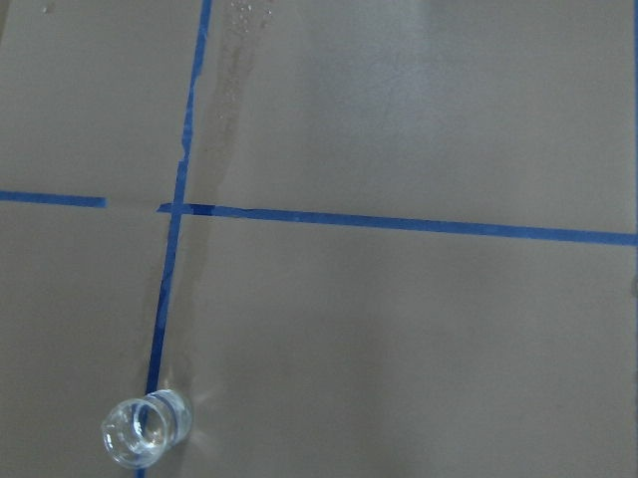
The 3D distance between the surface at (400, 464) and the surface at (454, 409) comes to 2.4 inches.
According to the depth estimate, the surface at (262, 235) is 16.3 inches from the camera.
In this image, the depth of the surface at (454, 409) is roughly 14.8 inches.
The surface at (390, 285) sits 15.6 inches from the camera.
